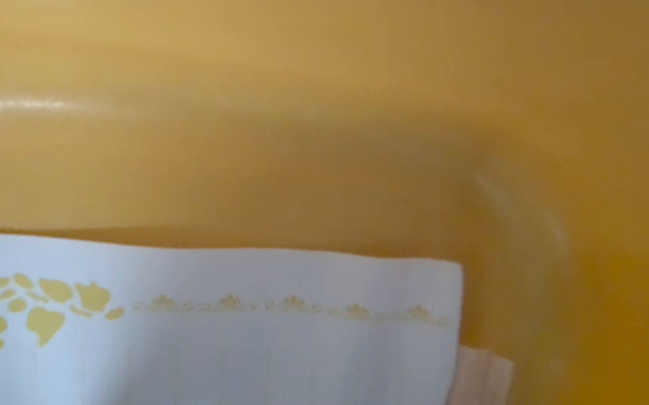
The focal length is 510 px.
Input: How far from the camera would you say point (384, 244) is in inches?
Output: In this image, the depth of point (384, 244) is roughly 3.5 inches.
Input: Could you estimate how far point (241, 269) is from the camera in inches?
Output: Point (241, 269) is at a depth of 3.3 inches.
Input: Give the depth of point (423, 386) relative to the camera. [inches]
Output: From the lens, point (423, 386) is about 3.6 inches away.
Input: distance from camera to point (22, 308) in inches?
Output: From the viewpoint of this photo, point (22, 308) is 3.1 inches away.
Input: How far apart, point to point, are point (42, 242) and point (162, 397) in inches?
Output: The estimated distance from point (162, 397) to point (42, 242) is 1.2 inches.
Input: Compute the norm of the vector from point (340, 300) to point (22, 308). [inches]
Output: The Euclidean distance from point (340, 300) to point (22, 308) measures 2.1 inches.
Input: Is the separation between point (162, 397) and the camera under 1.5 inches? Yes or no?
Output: No.
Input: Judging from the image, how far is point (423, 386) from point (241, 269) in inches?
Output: Point (423, 386) and point (241, 269) sit about 1.5 inches from each other.
